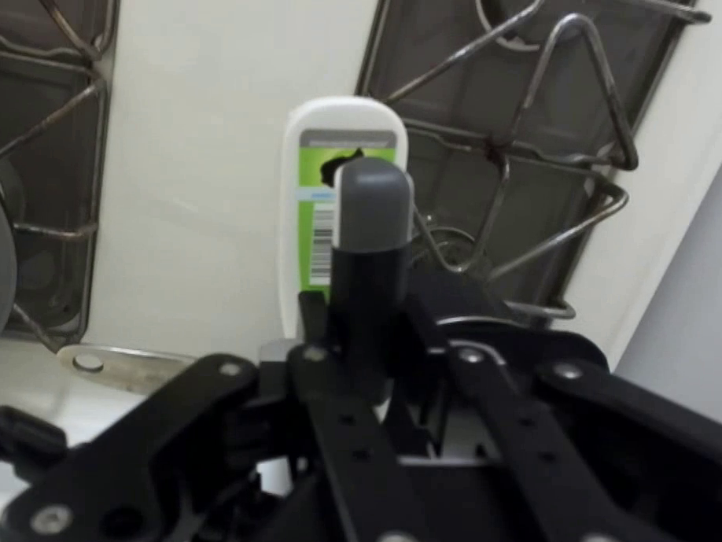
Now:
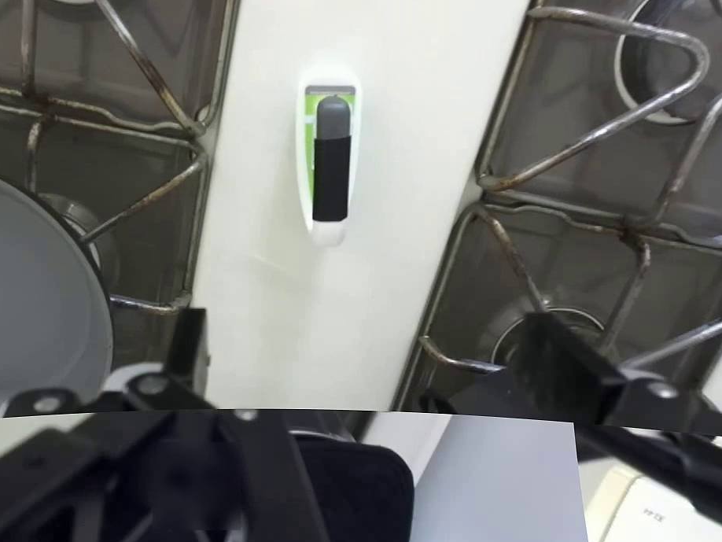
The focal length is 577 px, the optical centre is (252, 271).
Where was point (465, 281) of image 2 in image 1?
hidden
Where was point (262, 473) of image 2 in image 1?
on the gripper
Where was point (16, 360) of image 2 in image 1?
out of view
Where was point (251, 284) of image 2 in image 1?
[155, 211]
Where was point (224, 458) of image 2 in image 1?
on the gripper
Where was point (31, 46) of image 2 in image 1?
out of view
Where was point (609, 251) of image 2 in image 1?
[479, 170]
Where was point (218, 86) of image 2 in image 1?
[111, 10]
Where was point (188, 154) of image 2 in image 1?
[86, 82]
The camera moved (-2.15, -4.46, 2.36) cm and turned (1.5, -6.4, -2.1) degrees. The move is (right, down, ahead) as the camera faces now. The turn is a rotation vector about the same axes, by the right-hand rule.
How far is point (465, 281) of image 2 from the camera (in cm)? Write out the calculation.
Match in image 1: hidden, so can't triangulate
Depth by eye ≈ 41.0 cm
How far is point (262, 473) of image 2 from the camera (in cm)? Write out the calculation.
Match in image 1: it moves with the camera, so can't triangulate
Depth by eye ≈ 8.4 cm
